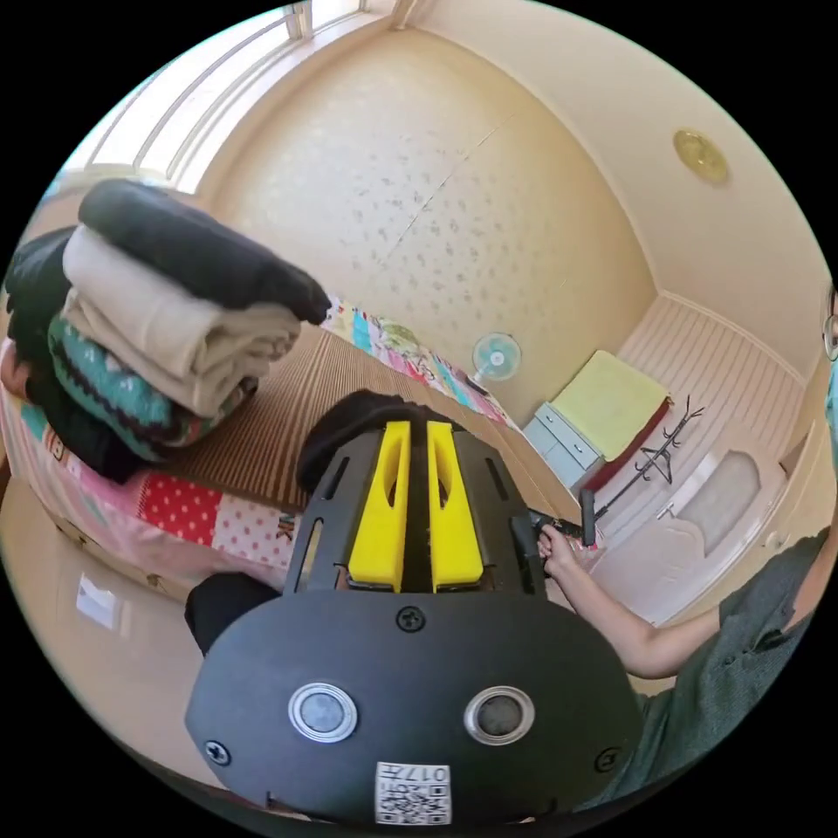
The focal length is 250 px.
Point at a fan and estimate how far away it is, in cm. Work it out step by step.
Location: (496, 356)
Edge pixels: (496, 380), (497, 332)
Size in the image = sqrt((497 - 496)^2 + (380 - 332)^2) = 48 px
Actual size ≈ 38.1 cm
Depth = focal length * actual size / size in the image = 250 * 38.1 / 48 = 198.4 cm
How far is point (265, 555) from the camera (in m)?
0.228
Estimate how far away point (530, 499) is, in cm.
83.7
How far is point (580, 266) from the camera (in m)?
1.781
